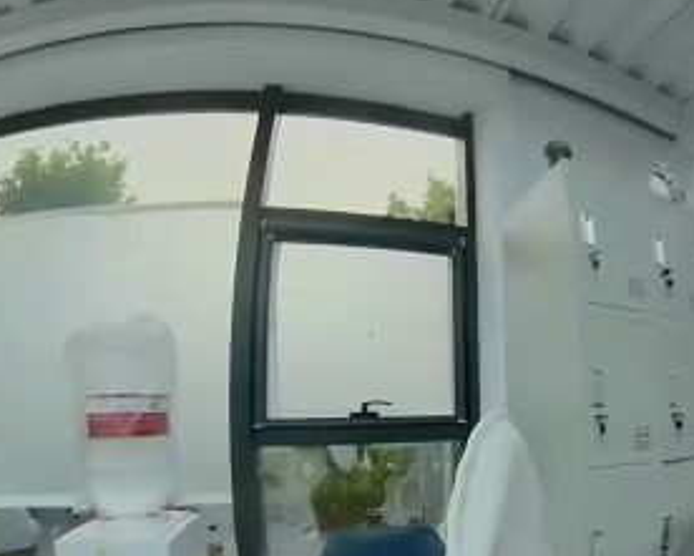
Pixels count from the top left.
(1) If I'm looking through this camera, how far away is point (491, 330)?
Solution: Approx. 150 cm.
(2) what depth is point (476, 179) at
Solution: Approx. 193 cm.
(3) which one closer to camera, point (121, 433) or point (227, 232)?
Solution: Point (121, 433).
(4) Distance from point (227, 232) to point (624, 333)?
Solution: Approx. 162 cm.
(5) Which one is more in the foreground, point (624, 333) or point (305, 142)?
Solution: Point (624, 333).
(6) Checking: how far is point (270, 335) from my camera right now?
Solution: Approx. 166 cm.
